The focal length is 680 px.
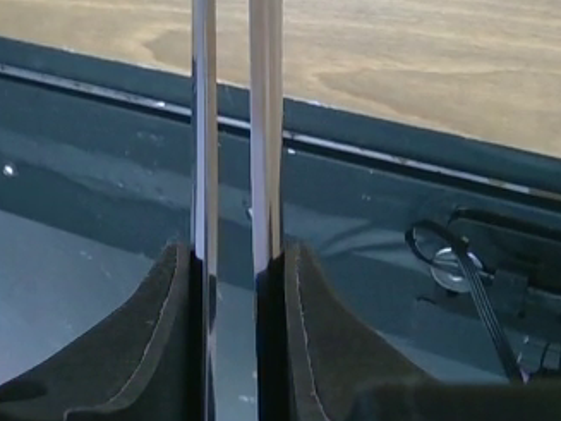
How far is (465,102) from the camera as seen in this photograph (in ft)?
1.070

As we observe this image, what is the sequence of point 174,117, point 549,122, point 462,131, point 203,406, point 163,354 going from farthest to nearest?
point 174,117
point 462,131
point 549,122
point 203,406
point 163,354

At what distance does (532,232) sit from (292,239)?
0.145 m

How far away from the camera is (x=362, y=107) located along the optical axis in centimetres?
35.2

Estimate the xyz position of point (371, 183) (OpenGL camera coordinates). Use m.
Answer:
(0.051, 0.016, -0.379)

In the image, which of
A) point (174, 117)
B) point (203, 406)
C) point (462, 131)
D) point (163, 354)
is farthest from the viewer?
point (174, 117)

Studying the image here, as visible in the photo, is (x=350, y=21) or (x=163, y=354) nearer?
(x=163, y=354)

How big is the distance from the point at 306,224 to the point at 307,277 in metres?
0.298

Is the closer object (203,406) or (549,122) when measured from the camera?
(203,406)

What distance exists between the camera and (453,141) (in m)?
0.345

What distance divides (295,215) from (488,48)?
15.9cm

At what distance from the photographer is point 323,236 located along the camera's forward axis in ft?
1.362

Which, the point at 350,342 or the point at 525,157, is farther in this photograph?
the point at 525,157

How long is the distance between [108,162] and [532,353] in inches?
11.56

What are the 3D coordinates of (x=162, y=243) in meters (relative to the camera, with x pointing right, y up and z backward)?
(-0.085, -0.023, -0.484)

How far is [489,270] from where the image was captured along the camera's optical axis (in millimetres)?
377

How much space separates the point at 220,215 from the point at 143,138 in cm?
7.1

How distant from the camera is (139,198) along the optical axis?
466 mm

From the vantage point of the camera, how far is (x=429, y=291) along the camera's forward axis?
0.405 meters

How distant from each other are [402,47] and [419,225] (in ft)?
0.338

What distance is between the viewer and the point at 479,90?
31.9 centimetres

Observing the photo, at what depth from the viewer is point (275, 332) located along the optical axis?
0.336 feet

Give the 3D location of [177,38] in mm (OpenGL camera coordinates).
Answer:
(-58, 97, -374)
